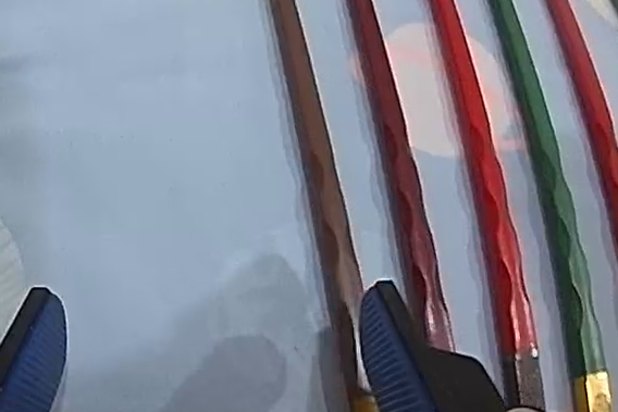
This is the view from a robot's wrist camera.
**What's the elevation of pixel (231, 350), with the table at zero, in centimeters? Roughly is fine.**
0

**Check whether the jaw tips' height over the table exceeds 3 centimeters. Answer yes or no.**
no

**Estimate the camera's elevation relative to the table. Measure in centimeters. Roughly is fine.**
15

